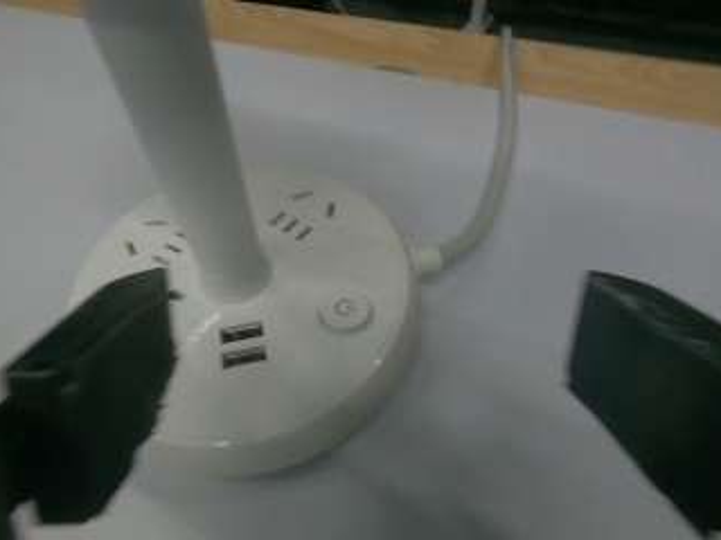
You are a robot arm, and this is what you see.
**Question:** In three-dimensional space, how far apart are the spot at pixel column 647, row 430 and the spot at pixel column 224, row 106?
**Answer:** 10.5 centimeters

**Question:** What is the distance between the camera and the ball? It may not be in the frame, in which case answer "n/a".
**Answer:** n/a

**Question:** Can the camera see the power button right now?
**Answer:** yes

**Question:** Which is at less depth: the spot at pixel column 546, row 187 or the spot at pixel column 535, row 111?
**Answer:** the spot at pixel column 546, row 187

